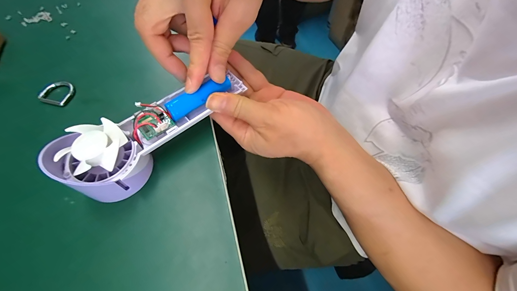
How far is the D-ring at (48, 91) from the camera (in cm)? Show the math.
Opposite edges: (38, 93), (75, 93)
Actual size ≈ 4.1 cm
Size in pixels = 75 - 38 = 37 px
Focal length ≈ 240 px
Depth = focal length · actual size / size in pixels = 240 · 4.1 / 37 = 26.6 cm
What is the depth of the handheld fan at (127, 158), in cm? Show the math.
Opposite edges: (42, 172), (211, 112)
Actual size ≈ 16.4 cm
Size in pixels = √((211 - 42)² + (172 - 112)²) = 179 px
Depth = focal length · actual size / size in pixels = 240 · 16.4 / 179 = 22.0 cm
